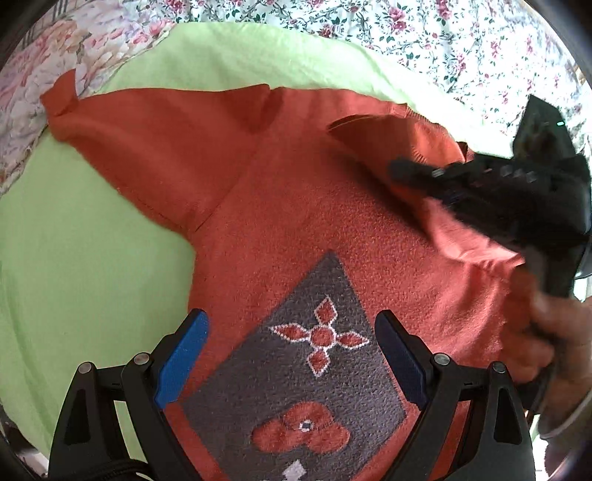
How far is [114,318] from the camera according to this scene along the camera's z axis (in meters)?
0.133

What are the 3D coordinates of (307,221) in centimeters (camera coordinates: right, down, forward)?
(1.3, -2.2, 18.6)

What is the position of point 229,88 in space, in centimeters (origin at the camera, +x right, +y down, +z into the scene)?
(-7.6, -19.8, 22.5)

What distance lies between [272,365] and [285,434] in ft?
0.192

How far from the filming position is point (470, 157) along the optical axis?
0.256m

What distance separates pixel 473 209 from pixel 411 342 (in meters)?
0.133

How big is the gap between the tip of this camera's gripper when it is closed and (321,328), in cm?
4.3

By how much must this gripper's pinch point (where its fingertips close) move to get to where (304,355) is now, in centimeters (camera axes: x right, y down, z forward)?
(0.9, 4.1, 2.0)

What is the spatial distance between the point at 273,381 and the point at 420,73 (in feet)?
1.666

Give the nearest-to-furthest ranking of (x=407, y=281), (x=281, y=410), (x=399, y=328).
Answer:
(x=399, y=328) < (x=281, y=410) < (x=407, y=281)

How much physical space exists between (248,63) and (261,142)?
163 mm

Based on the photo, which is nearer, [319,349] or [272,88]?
[319,349]

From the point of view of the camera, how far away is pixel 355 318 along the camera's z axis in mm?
168

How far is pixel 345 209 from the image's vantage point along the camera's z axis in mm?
199

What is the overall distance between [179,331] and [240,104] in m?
0.230

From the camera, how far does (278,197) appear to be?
0.186 meters

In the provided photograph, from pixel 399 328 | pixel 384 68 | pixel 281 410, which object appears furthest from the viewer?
pixel 384 68

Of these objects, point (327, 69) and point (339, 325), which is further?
point (327, 69)

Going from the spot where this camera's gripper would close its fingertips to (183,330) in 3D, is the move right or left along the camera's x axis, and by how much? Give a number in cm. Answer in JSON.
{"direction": "left", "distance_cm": 4.7}

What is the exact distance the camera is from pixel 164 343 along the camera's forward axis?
0.250 feet

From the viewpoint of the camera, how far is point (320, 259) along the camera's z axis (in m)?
0.178

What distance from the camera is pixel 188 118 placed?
0.202 metres

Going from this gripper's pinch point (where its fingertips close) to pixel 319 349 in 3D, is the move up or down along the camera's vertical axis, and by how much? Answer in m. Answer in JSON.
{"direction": "down", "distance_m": 0.038}

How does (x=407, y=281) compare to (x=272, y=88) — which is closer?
(x=407, y=281)

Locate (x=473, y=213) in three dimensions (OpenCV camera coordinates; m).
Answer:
(0.147, -0.029, 0.141)

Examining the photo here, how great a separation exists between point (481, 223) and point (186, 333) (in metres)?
0.217

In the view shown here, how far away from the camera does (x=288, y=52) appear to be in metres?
0.249
